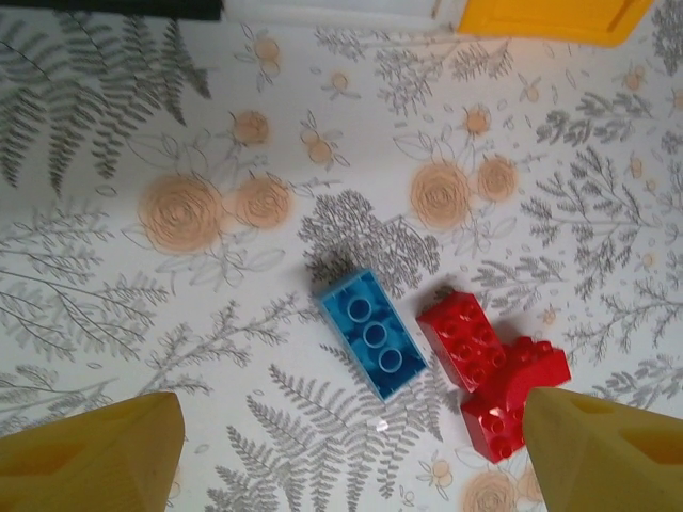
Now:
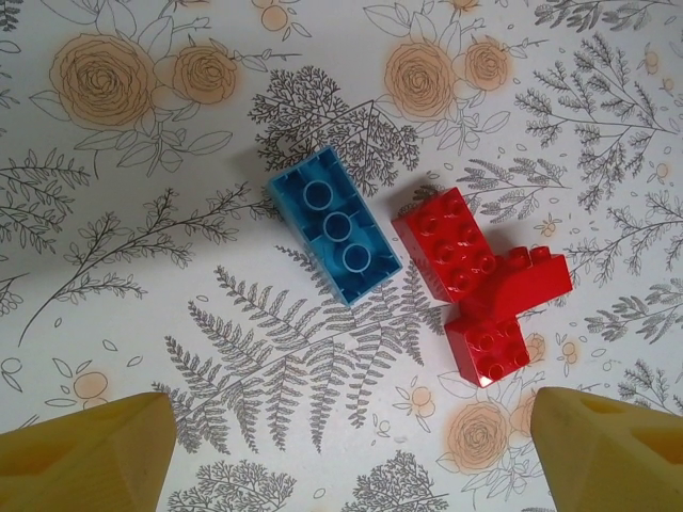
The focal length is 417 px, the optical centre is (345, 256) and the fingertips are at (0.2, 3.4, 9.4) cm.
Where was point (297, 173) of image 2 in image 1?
[343, 292]
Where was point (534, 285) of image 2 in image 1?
[538, 377]
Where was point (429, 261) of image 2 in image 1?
[448, 354]
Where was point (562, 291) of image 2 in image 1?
[562, 380]
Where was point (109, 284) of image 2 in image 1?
[182, 384]
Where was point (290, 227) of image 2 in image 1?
[332, 329]
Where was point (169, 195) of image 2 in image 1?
[232, 307]
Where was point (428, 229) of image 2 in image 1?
[449, 332]
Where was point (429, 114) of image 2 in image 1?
[448, 225]
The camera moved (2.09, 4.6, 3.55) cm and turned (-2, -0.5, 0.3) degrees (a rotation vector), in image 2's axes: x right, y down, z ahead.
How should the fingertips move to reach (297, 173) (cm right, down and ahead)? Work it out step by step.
Match in image 1: (343, 292)
Lens distortion: small
Without the rotation = (343, 292) rotated by (2, 0.5, -0.3) degrees = (347, 277)
Parallax in y = 277 - 173 = 104 px
Pixels from centre = 277 - 256 = 21 px
Depth = (focal length × move down - pixels from centre × move ahead) / parallax = (417 × 4.6 - 21 × 3.55) / 104 = (1918.2 - 74.55) / 104 = 1843.65 / 104 = 17.7 cm
Right of the camera = (x - centre x) × depth / focal length = (297 - 345) × 17.7 / 417 = -2.0 cm
Down from the camera = (y - centre y) × depth / focal length = (173 - 256) × 17.7 / 417 = -3.5 cm
Offset = (right, down, depth) - fingertips = (-2.0, -3.5, 17.7) - (0.2, 3.4, 9.4) = (-2.2, -6.9, 8.3) cm
Between the fingers? no
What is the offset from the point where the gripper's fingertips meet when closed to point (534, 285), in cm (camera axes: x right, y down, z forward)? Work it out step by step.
Match in image 1: (538, 377)
Lens distortion: small
Without the rotation = (538, 377) rotated by (2, 0.5, -0.3) degrees = (541, 361)
Parallax in y = 361 - 285 = 76 px
Pixels from centre = 361 - 256 = 105 px
Depth = (focal length × move down - pixels from centre × move ahead) / parallax = (417 × 4.6 - 105 × 3.55) / 76 = (1918.2 - 372.75) / 76 = 1545.45 / 76 = 20.3 cm
Right of the camera = (x - centre x) × depth / focal length = (534 - 345) × 20.3 / 417 = 9.2 cm
Down from the camera = (y - centre y) × depth / focal length = (285 - 256) × 20.3 / 417 = 1.4 cm
Offset = (right, down, depth) - fingertips = (9.2, 1.4, 20.3) - (0.2, 3.4, 9.4) = (9.0, -2.0, 10.9) cm
Between the fingers? no
